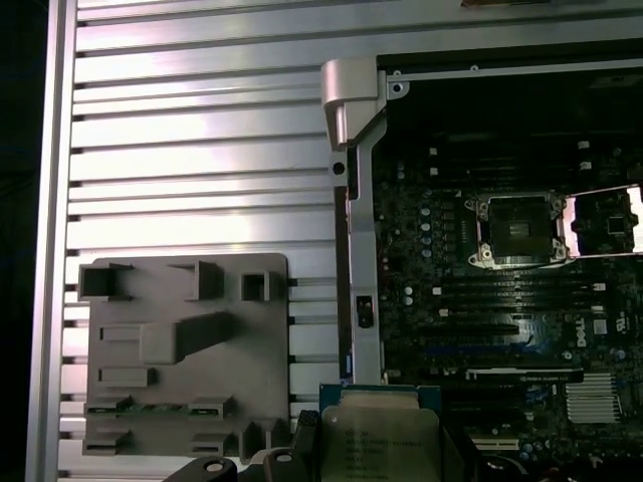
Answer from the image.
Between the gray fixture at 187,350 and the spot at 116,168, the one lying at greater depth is the spot at 116,168.
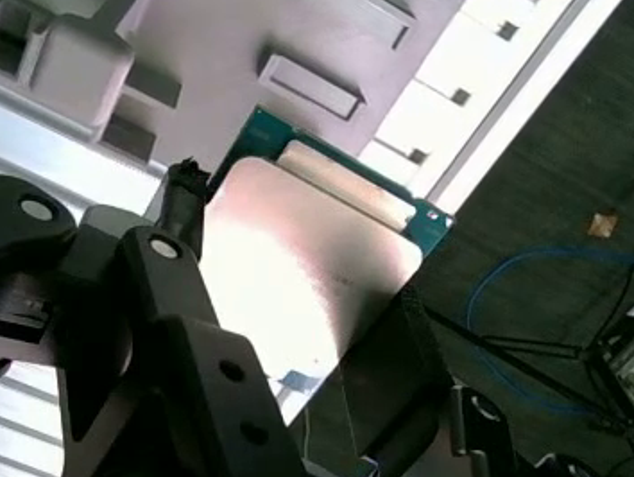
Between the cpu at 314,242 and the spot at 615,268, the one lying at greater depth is the spot at 615,268.
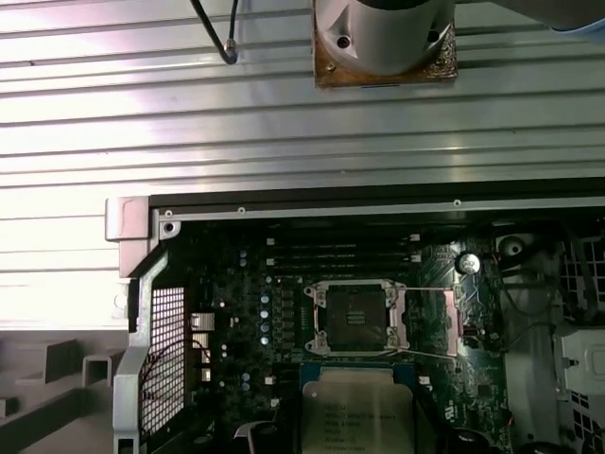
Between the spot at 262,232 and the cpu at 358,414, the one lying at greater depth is the spot at 262,232.
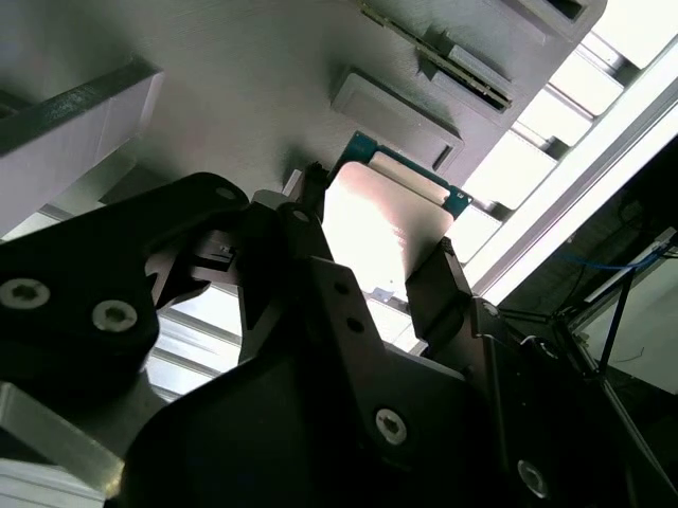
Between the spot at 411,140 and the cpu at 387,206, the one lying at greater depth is the spot at 411,140.
